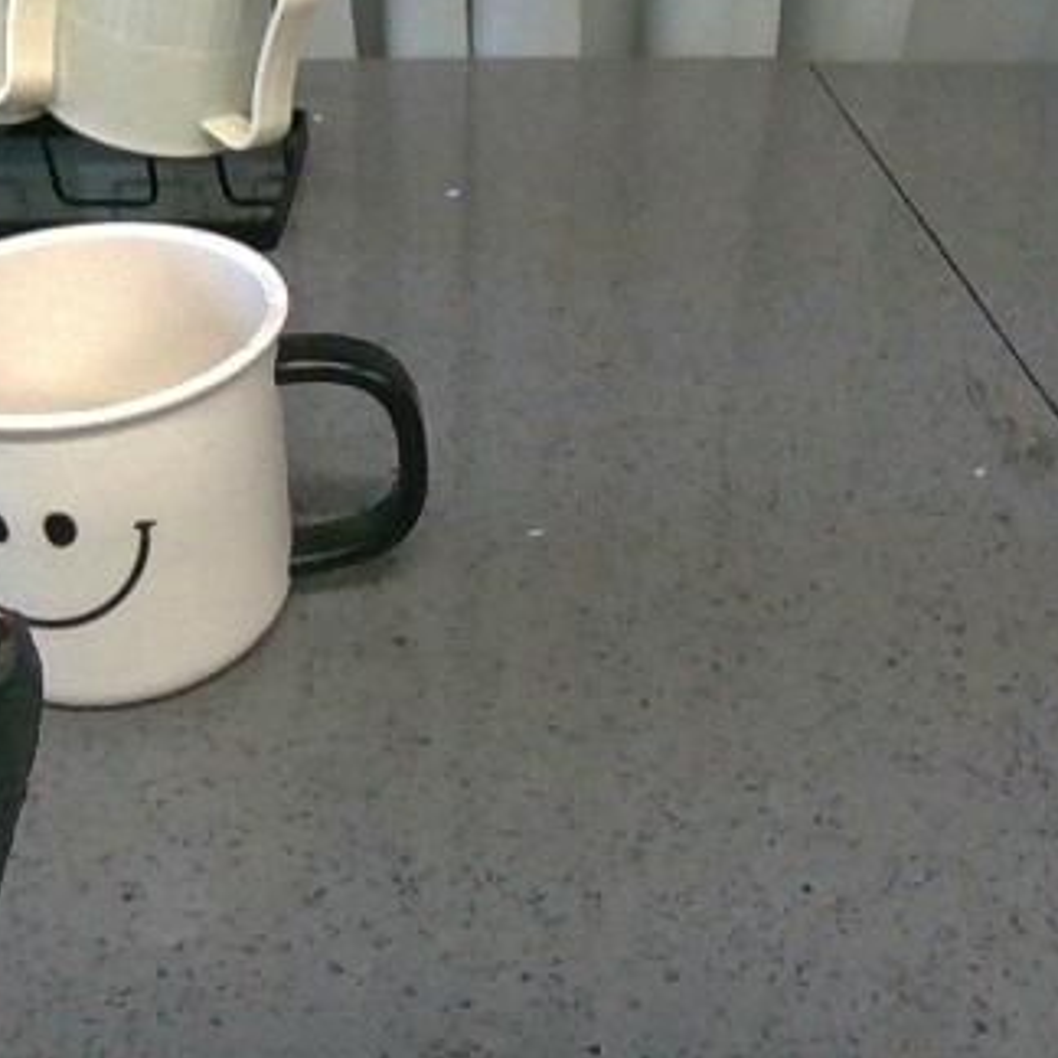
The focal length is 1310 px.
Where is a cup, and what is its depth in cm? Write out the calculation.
Pixel: (80, 380)
Edges: (86, 225), (234, 658)
Size in pixels = √((234 - 86)² + (658 - 225)²) = 458 px
Real size ≈ 11.6 cm
Distance = focal length × real size / size in pixels = 1310 × 11.6 / 458 = 33.2 cm
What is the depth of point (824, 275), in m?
0.496
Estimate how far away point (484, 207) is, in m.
0.555
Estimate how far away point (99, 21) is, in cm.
44.9
